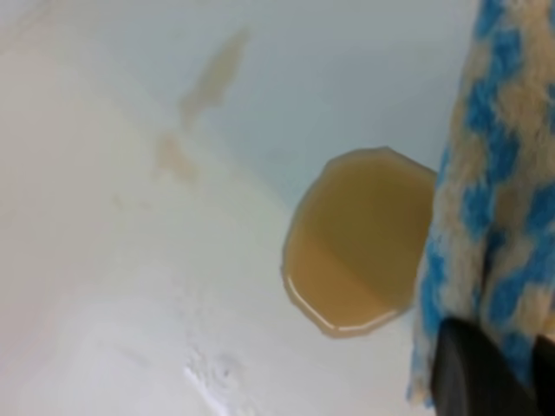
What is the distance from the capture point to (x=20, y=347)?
0.779 ft

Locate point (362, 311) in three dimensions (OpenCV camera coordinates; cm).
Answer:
(3.1, 2.9, 17.5)

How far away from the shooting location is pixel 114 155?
20.6 centimetres

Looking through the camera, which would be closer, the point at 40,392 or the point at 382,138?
the point at 382,138

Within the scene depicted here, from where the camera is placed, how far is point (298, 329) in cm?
18.7

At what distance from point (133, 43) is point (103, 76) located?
0.018 m

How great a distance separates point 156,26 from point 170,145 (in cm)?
4.3

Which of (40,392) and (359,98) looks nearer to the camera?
(359,98)

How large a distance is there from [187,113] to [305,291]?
3.04 inches

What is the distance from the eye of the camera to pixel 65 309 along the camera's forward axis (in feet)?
0.738

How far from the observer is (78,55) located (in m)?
0.207

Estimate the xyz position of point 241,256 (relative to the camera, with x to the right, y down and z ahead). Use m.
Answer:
(-0.010, 0.012, 0.191)

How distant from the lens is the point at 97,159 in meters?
0.210

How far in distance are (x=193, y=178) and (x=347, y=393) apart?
3.70 inches

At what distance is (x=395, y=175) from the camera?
0.544ft

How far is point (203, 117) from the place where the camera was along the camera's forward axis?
19.0 cm

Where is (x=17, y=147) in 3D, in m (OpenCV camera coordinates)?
(-0.105, -0.032, 0.223)

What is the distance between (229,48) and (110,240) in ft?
0.290

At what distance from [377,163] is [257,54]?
0.056 metres

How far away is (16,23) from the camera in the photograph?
0.701 feet
